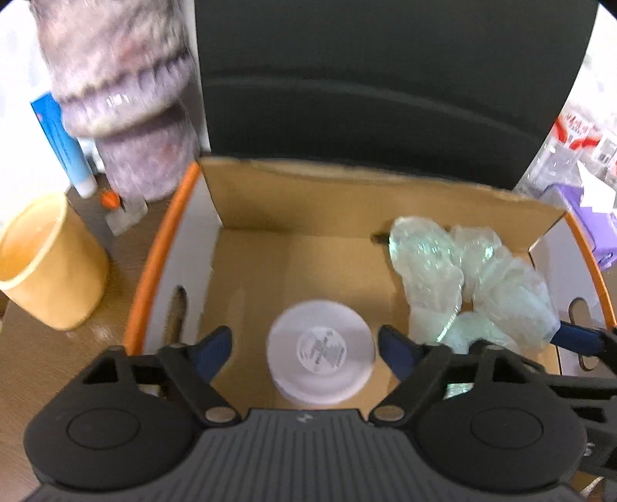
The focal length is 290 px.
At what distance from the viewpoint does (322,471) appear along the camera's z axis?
43mm

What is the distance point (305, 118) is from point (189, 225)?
0.10 meters

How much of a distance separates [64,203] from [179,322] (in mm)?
131

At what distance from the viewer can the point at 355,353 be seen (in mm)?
137

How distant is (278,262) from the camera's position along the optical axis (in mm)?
222

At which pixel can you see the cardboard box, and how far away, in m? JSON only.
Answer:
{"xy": [385, 181], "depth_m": 0.186}

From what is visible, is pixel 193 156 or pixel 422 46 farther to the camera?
pixel 193 156

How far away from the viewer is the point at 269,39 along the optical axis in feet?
0.42

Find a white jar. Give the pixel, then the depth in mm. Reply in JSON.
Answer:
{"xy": [321, 347], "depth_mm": 138}

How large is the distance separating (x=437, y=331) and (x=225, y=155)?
0.19m

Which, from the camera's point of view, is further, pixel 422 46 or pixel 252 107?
pixel 252 107

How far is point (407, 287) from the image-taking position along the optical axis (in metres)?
0.20

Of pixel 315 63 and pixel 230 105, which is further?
pixel 230 105

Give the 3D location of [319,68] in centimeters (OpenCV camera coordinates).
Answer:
(0.8, -11.1, 14.2)

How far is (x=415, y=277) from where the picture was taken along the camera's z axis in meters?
0.19

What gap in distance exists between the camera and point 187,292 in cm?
17.0

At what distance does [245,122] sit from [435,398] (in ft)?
0.60

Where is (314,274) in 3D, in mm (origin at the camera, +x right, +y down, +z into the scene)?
(7, 12, 218)

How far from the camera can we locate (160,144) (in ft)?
0.73
